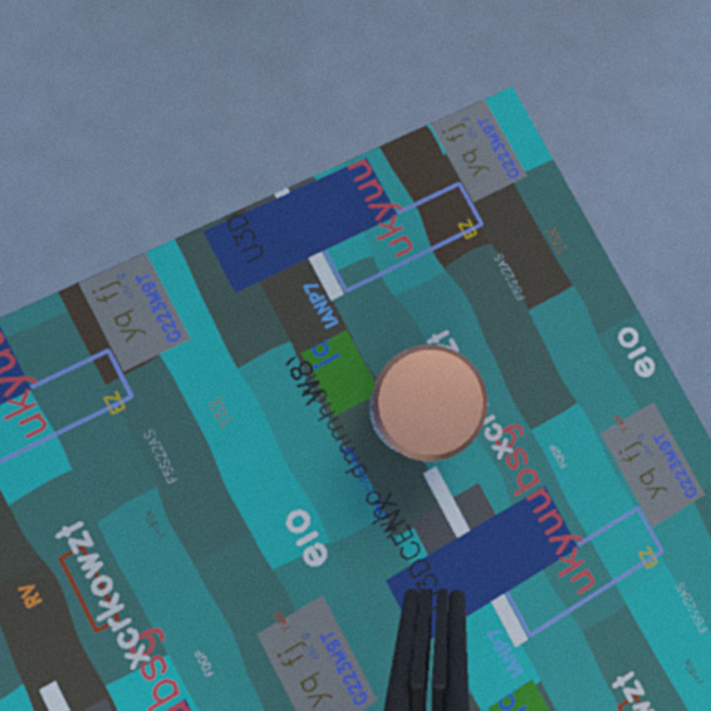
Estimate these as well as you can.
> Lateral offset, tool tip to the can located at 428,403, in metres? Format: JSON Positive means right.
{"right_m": -0.013}
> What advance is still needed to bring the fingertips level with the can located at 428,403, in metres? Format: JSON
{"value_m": 0.262}
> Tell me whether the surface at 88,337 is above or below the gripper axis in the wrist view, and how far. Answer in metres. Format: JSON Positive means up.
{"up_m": 0.037}
